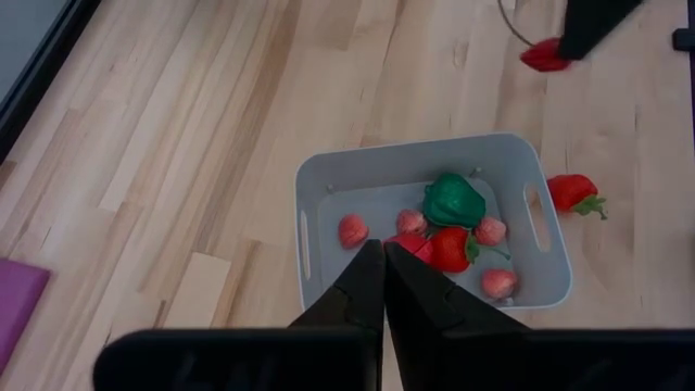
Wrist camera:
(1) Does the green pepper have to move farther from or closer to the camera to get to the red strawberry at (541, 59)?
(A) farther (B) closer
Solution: (B)
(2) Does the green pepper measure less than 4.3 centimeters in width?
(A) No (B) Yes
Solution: (A)
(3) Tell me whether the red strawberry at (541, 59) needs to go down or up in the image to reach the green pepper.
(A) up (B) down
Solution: (B)
